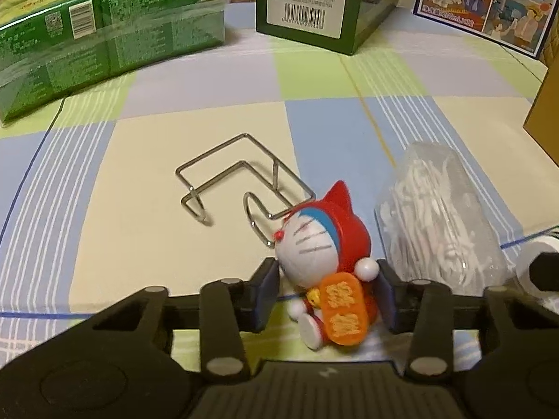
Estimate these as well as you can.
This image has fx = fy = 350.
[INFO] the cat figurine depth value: 5.8 inches
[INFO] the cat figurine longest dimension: 2.6 inches
